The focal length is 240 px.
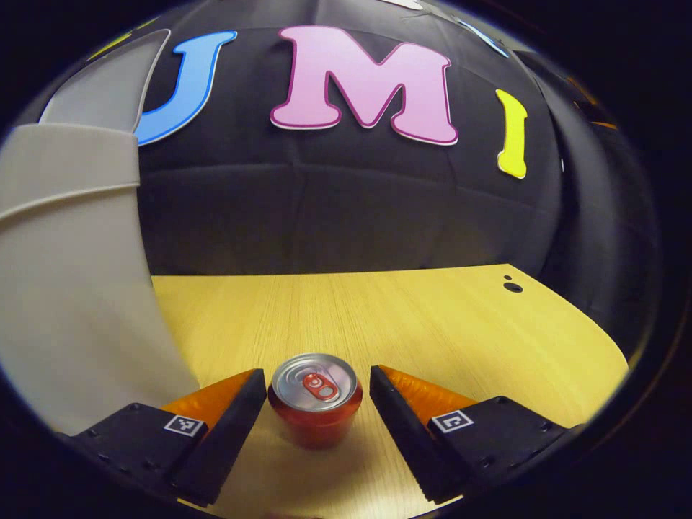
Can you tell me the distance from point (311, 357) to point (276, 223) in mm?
323

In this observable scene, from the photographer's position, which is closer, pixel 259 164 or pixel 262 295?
pixel 259 164

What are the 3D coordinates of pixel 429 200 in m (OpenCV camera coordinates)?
(0.182, -0.141, 0.457)

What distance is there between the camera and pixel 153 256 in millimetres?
371

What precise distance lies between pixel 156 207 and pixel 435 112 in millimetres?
583

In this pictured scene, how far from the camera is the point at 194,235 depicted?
377mm

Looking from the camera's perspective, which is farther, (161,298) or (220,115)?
(161,298)

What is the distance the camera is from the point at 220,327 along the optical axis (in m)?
0.31

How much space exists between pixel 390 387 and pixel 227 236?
1.331 ft

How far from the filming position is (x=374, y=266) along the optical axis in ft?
1.72

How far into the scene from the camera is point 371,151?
1.233 ft

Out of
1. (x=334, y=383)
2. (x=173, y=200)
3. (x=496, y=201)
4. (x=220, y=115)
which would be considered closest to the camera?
(x=334, y=383)

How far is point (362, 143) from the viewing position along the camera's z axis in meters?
0.36

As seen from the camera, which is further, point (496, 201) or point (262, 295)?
point (496, 201)

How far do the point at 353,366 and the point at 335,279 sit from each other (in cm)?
24.5

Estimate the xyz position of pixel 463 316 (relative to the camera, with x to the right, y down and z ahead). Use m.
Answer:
(0.229, 0.121, 0.390)

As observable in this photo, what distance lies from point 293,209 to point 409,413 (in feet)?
1.29

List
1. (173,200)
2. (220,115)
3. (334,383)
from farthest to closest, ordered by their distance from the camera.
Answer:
(173,200) → (220,115) → (334,383)

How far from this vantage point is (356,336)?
1.075 ft

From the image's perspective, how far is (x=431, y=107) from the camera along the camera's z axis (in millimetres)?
335

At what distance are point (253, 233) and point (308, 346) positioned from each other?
0.26 m

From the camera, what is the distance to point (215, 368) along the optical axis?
0.768 feet

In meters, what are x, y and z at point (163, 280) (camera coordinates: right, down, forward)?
(-0.424, 0.055, 0.414)
